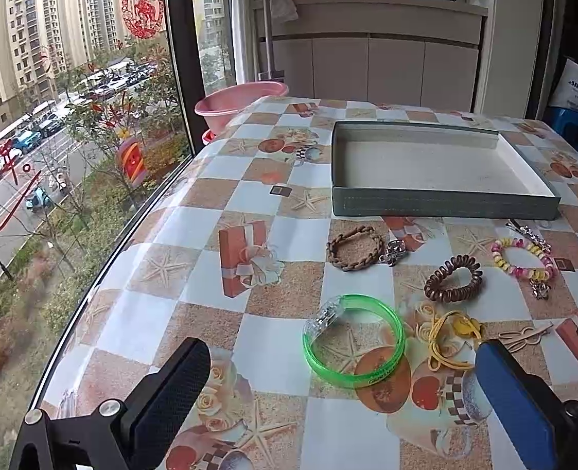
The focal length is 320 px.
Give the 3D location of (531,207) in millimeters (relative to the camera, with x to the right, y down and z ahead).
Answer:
(285, -37, 297)

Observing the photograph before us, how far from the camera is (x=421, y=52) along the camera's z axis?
1314 mm

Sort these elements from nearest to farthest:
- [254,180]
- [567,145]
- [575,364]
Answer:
[575,364] < [254,180] < [567,145]

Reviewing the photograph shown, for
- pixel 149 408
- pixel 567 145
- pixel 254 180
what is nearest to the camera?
pixel 149 408

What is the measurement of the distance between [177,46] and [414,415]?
1.408m

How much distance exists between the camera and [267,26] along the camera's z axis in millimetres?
1357

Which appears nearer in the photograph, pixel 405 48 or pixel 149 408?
pixel 149 408

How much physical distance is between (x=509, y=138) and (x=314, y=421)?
0.595 m

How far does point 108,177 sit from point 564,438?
1.112 m

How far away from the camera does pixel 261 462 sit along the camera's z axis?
0.546 feet

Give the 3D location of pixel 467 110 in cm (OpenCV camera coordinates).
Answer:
(94.8, -70.1, 144.6)

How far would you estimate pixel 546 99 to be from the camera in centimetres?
113.9

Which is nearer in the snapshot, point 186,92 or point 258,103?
point 258,103

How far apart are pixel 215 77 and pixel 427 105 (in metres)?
1.141

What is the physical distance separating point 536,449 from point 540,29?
1760mm

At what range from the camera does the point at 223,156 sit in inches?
18.64

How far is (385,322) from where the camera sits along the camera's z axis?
23.8 cm

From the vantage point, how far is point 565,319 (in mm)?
199

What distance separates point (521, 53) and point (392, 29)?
2.152 feet

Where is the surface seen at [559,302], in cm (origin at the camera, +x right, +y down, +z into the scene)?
(25.5, 6.3, 21.6)

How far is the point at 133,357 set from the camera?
22.6 centimetres

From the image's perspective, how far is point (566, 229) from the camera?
11.34 inches

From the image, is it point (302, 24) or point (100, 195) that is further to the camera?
point (302, 24)
